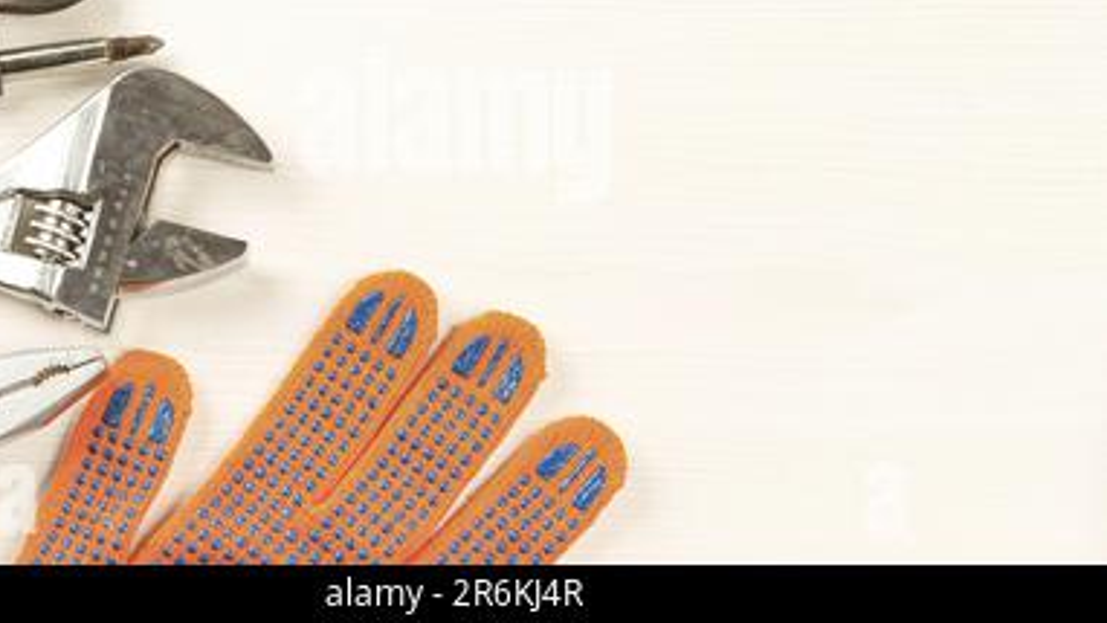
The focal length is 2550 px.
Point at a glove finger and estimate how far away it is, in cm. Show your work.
Location: (308, 430)
Opposite edges: (192, 563), (424, 285)
Size in pixels = sqrt((424 - 192)**2 + (563 - 285)**2) = 362 px
Physical size ~ 10.1 cm
Depth = focal length * physical size / size in pixels = 2550 * 10.1 / 362 = 71.1 cm
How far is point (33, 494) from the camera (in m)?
0.707
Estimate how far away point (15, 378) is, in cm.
69.0
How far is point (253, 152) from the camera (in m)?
0.707
